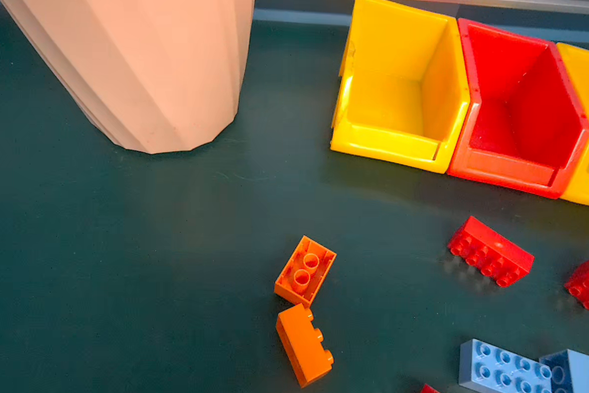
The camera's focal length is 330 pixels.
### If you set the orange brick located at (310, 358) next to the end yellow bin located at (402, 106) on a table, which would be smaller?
the orange brick

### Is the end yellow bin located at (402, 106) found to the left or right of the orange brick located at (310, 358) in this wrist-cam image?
right

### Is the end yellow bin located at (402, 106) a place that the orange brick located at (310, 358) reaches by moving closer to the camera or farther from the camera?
farther

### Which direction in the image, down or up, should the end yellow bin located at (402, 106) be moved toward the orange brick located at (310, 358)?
down

